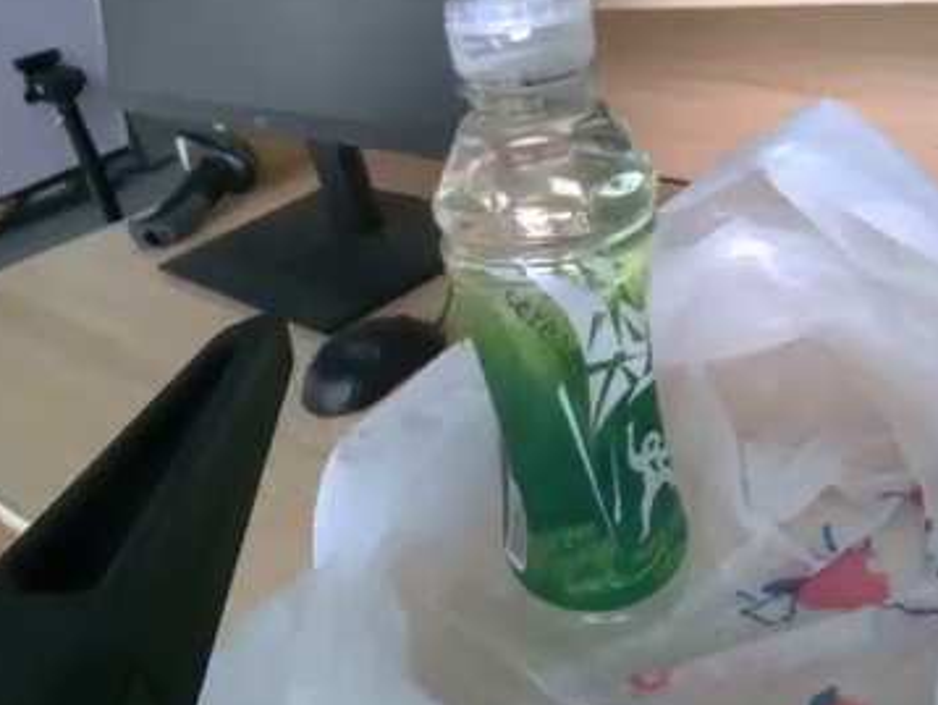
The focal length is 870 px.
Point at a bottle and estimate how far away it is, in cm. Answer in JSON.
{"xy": [548, 182], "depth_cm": 21.8}
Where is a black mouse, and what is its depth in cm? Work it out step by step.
Pixel: (386, 347)
Endpoints: (305, 405), (419, 320)
Size in pixels = sqrt((419 - 305)^2 + (405 - 320)^2) = 142 px
Physical size: about 8.0 cm
Distance = focal length * physical size / size in pixels = 870 * 8.0 / 142 = 49.0 cm
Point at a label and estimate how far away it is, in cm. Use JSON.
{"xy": [554, 318], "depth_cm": 23.3}
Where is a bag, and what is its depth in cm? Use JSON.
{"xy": [844, 661], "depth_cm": 28.4}
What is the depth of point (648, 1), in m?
0.52
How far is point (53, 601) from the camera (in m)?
0.07
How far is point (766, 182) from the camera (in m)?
0.33
